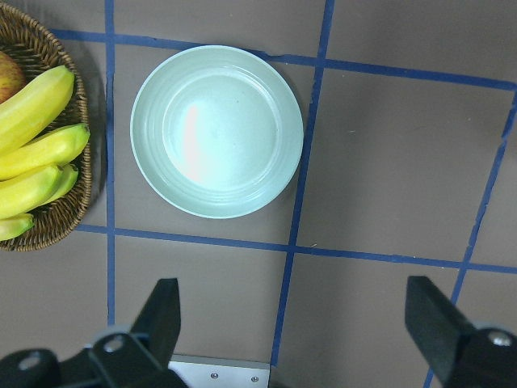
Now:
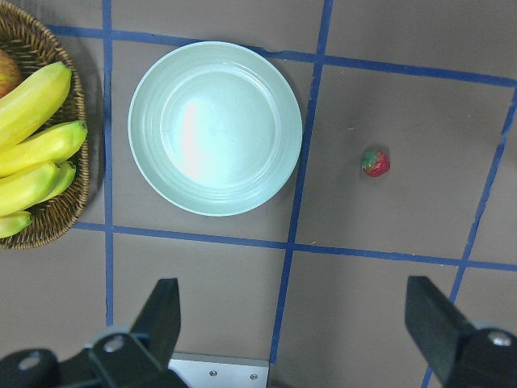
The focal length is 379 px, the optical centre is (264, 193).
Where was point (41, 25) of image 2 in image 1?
[44, 29]
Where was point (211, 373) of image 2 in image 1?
[212, 375]
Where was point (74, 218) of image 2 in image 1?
[76, 220]
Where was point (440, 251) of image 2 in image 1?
[441, 254]
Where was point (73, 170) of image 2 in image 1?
[76, 172]
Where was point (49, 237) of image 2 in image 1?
[51, 239]
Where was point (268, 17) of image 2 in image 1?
[269, 21]
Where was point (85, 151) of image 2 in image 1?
[87, 154]
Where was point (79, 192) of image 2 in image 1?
[81, 195]
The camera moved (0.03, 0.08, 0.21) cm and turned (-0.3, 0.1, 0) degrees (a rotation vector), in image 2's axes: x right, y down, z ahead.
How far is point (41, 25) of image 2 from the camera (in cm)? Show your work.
Match in image 1: (44, 29)
Lens distortion: small
With the camera's turn undone = (44, 29) rotated by (0.3, -0.1, 0) degrees = (43, 26)
Disparity in x = 43 - 41 = 2 px, too small to triangulate
Estimated depth ~ 38.1 cm
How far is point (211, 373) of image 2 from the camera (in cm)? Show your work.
Match in image 1: (212, 375)
Lens distortion: small
With the camera's turn undone = (212, 375) rotated by (0.3, -0.1, 0) degrees = (211, 373)
Disparity in x = 211 - 211 = 0 px, too small to triangulate
Estimated depth ~ 55.9 cm
